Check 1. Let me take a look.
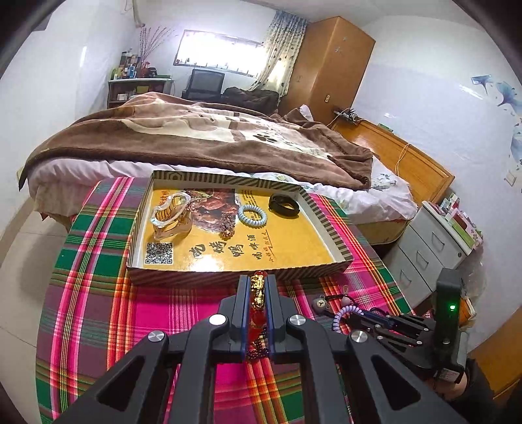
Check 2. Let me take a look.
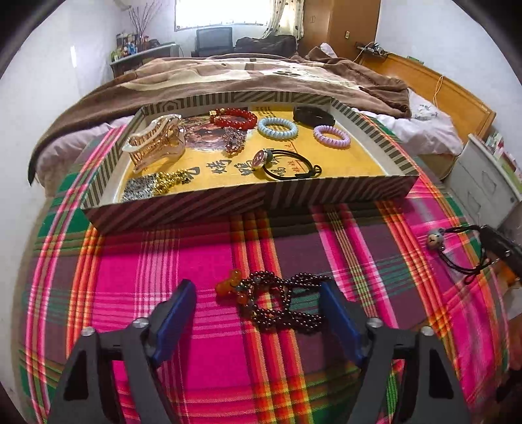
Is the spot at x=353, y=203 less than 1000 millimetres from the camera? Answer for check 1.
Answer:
yes
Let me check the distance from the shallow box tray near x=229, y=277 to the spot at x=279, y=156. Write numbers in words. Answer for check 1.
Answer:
seven hundred fifty-one millimetres
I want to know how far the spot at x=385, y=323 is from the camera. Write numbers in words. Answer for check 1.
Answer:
two hundred one millimetres
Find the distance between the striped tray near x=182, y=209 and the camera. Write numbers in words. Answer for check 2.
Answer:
one hundred thirty-five millimetres
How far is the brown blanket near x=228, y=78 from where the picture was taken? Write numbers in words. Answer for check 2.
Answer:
six hundred three millimetres
